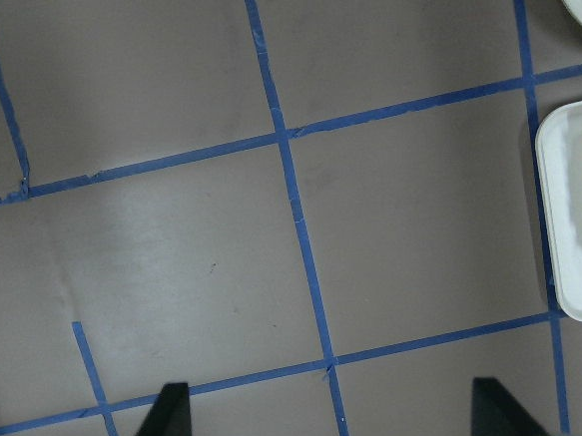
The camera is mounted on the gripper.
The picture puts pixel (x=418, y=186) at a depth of 454 mm.
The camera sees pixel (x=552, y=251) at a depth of 460 mm.
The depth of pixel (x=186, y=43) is 429 mm.
